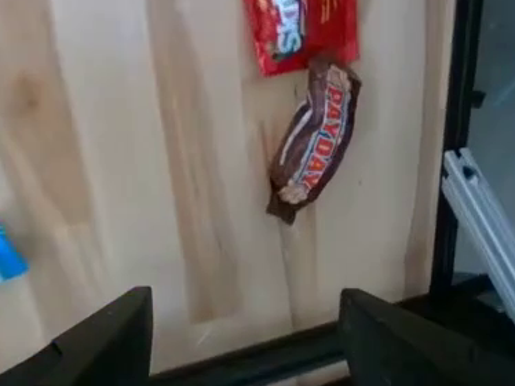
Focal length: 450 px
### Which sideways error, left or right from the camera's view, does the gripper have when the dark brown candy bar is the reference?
Left

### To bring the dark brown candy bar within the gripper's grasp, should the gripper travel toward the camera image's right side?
Yes

